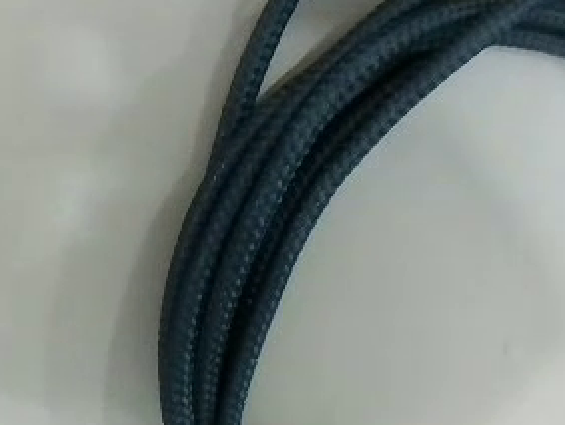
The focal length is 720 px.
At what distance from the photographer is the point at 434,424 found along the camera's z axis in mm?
152

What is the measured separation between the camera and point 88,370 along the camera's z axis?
4.90 inches

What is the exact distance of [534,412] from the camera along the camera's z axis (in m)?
0.160

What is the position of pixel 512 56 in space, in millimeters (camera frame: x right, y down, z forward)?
(43, -29, 129)

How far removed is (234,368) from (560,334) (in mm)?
80

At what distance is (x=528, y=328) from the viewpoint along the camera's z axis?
15.0 cm

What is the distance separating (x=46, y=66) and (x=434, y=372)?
0.316 ft

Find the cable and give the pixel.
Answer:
[430,264]

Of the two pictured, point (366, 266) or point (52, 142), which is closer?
point (52, 142)

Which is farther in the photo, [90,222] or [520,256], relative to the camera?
[520,256]

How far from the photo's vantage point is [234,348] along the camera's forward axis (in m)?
0.117

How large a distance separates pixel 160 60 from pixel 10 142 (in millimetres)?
27

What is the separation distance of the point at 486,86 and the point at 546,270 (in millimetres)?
43

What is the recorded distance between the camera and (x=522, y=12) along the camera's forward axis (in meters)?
0.111

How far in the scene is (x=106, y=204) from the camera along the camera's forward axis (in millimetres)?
116

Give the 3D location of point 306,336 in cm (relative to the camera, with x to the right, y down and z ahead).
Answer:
(0.5, 2.3, 13.5)

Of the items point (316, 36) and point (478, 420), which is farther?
point (478, 420)

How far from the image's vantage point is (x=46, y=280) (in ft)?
0.384
